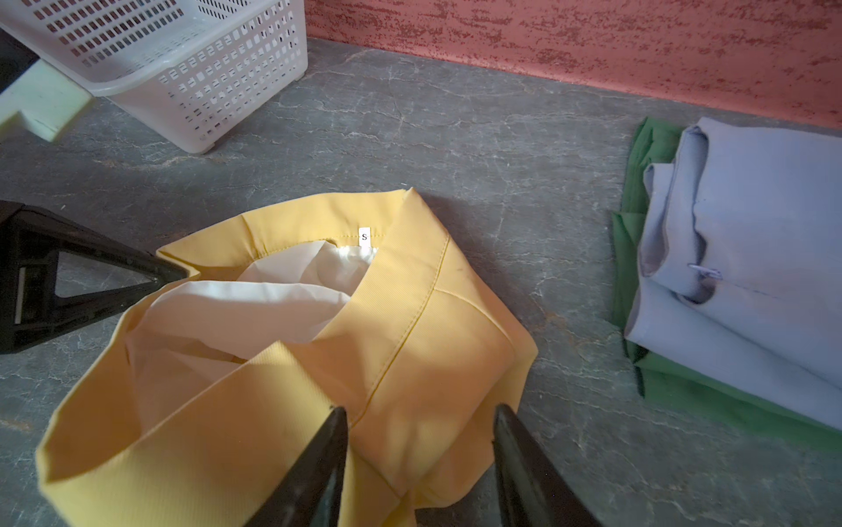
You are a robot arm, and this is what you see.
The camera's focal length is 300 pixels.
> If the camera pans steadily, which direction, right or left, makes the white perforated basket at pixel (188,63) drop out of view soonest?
right
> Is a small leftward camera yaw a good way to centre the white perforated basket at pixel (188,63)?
yes
